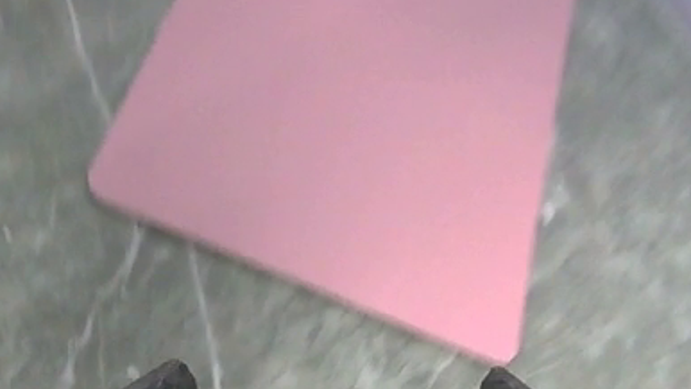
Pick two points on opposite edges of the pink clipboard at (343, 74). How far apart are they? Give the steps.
Actual size ≈ 21.7 cm
Edge pixels: (174, 6), (546, 155)
Apparent size = √((546 − 174)² + (155 − 6)²) = 401 px
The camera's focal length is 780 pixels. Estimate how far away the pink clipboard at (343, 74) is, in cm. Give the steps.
Depth = focal length × actual size / apparent size = 780 × 21.7 / 401 = 42.2 cm
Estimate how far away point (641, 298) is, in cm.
44.0
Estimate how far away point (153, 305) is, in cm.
32.6
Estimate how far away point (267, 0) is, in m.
0.403
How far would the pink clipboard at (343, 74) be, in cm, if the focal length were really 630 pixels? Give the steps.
Depth = focal length × actual size / apparent size = 630 × 21.7 / 401 = 34.1 cm
